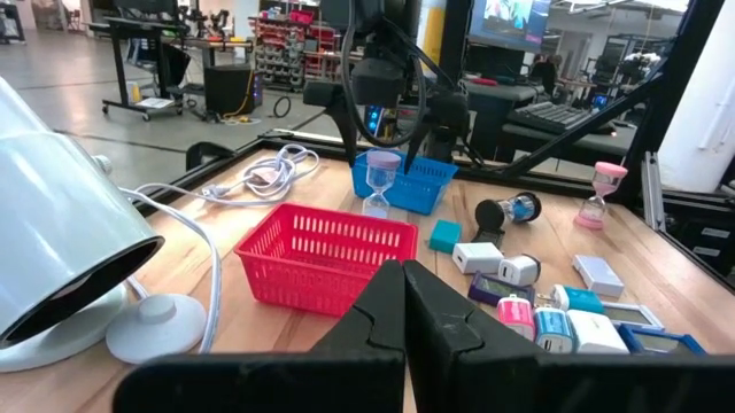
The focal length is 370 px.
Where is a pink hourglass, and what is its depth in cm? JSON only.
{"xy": [611, 172], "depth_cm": 55.7}
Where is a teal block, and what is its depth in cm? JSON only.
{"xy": [448, 230], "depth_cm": 48.9}
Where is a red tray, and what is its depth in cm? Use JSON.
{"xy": [312, 252], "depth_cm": 41.5}
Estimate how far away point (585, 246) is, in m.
0.53
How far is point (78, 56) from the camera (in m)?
4.82
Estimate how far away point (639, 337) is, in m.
0.33
